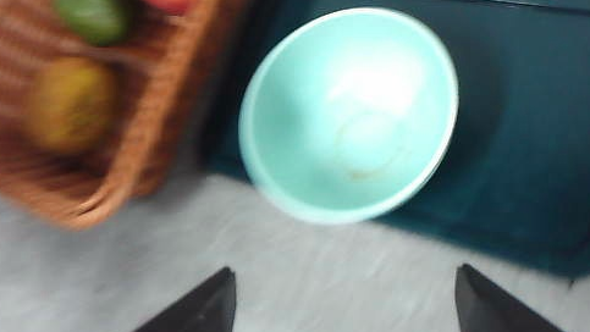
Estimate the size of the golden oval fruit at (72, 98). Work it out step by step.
Real span ≈ 6.6 cm
Edge pixels: (69, 153), (75, 57)
Span in the image = √((75 - 69)² + (153 - 57)²) = 96 px
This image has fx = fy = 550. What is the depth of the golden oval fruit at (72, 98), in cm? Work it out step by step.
Depth = focal length × real span / span in the image = 550 × 6.6 / 96 = 37.8 cm
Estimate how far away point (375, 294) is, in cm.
32.0
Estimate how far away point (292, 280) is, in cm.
33.9
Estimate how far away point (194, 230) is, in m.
0.371
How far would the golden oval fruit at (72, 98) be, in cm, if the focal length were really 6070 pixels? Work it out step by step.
Depth = focal length × real span / span in the image = 6070 × 6.6 / 96 = 417.3 cm
